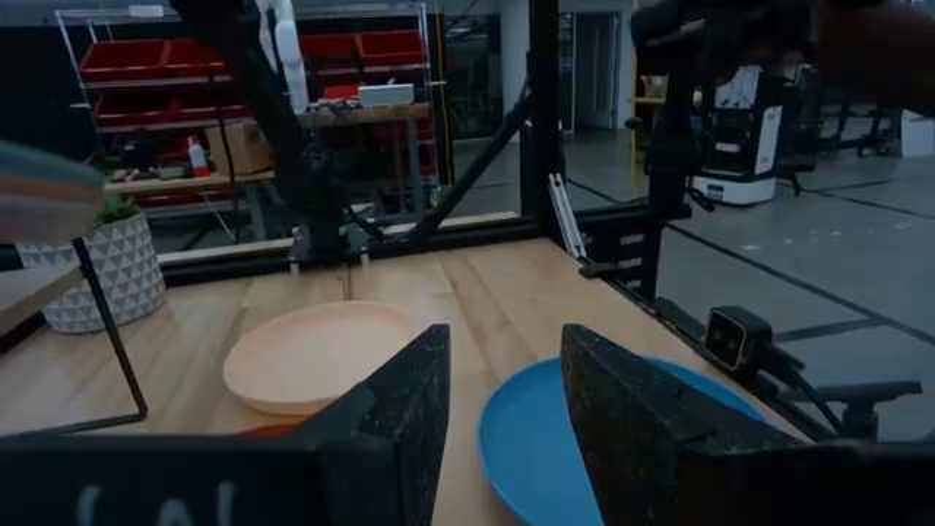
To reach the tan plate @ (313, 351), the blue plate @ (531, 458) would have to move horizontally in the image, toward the left.
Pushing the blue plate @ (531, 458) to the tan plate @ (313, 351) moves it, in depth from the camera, farther
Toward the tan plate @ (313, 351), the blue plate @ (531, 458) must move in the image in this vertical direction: up.
